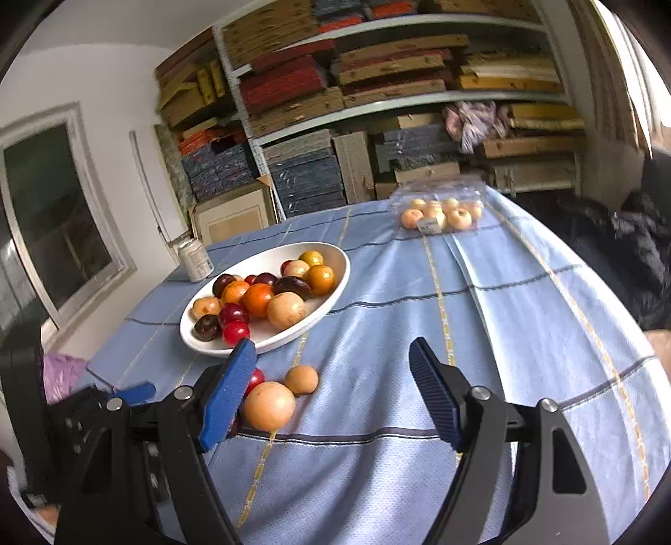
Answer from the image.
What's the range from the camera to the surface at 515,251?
Roughly 29.7 cm.
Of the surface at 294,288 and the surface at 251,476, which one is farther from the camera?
The surface at 294,288.
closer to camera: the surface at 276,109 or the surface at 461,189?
The surface at 461,189.
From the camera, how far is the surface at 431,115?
Roughly 112.8 cm.
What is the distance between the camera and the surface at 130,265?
Roughly 119.3 cm.
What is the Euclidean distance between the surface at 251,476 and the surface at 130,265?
Roughly 155.4 cm.
